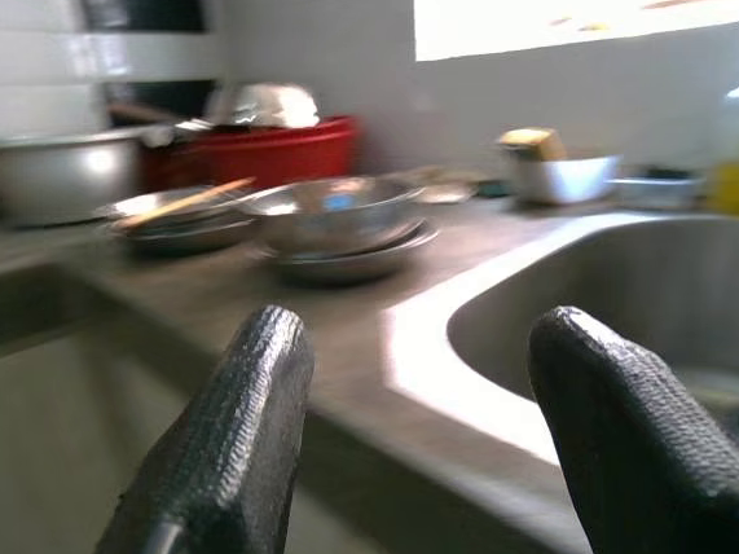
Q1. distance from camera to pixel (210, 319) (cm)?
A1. 38.3 cm

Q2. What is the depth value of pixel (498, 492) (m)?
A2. 0.195 m

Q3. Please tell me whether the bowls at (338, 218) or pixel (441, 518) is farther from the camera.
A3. The bowls at (338, 218)

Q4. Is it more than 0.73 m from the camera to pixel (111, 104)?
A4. Yes

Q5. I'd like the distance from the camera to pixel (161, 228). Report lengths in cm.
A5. 52.8 cm

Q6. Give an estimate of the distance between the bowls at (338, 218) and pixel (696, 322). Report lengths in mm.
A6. 428 mm

